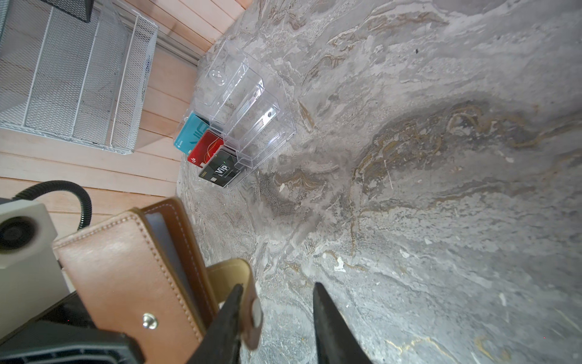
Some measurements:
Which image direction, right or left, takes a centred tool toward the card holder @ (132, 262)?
left
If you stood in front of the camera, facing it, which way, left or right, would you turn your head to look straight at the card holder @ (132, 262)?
right
